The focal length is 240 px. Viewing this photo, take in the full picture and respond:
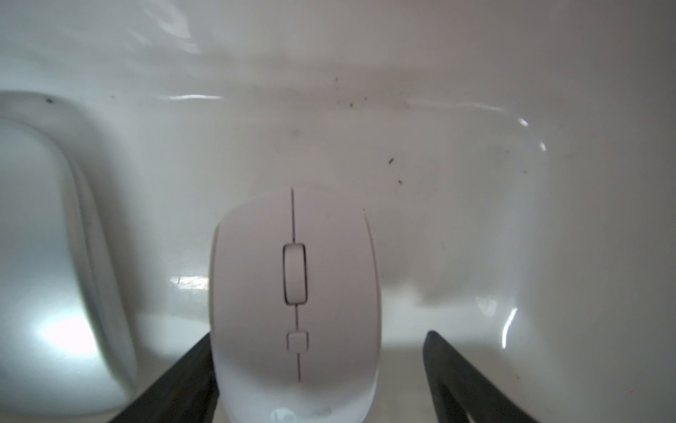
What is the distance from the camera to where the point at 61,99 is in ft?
0.245

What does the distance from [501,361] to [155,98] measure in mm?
185

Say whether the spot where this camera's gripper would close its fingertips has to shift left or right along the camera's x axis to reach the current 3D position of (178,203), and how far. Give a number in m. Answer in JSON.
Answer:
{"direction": "left", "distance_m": 0.054}

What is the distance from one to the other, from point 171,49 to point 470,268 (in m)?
0.135

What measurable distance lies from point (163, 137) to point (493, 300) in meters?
0.149

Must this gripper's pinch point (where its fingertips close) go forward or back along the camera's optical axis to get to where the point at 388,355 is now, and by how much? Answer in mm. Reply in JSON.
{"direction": "forward", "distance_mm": 19}

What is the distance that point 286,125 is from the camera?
8.2cm

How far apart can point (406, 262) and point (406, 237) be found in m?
0.011

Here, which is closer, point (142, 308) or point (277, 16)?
point (277, 16)

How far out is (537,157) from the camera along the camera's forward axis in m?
0.091

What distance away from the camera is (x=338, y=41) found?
0.075 metres

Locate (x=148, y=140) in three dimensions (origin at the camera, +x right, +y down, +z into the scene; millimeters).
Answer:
(-59, -21, 79)

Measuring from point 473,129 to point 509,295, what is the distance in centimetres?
7.6

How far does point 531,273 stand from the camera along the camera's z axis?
0.107m

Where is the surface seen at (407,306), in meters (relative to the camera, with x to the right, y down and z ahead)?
(0.038, 0.041, 0.107)

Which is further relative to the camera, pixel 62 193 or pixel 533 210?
pixel 533 210

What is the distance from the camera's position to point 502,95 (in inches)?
3.30

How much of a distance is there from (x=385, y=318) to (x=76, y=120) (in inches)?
5.30

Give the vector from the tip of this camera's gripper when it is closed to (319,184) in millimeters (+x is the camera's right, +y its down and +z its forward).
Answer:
(-3, -59, -6)

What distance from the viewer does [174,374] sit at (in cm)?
7.0

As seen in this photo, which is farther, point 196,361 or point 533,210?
point 533,210

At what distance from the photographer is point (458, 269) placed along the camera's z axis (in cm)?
10.2

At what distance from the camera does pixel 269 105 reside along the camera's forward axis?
0.261 feet

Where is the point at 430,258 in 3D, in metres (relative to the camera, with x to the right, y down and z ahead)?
(0.045, 0.020, 0.100)

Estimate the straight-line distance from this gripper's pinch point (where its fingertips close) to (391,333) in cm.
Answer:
3.5
